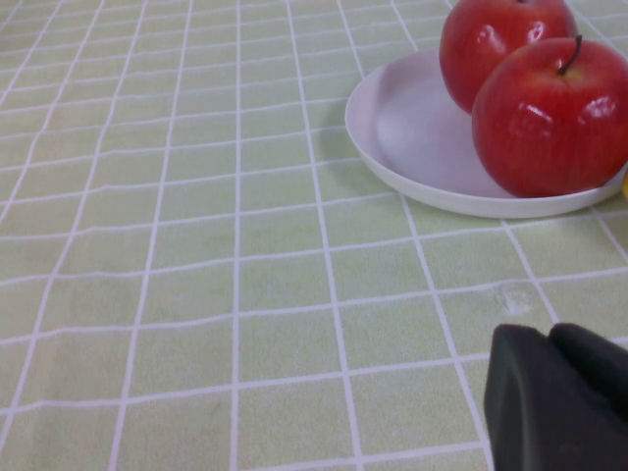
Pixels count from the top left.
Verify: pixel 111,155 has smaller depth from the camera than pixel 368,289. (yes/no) No
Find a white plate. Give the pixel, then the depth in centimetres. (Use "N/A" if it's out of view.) 402,129, 39.3 cm
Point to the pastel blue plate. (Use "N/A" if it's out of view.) N/A
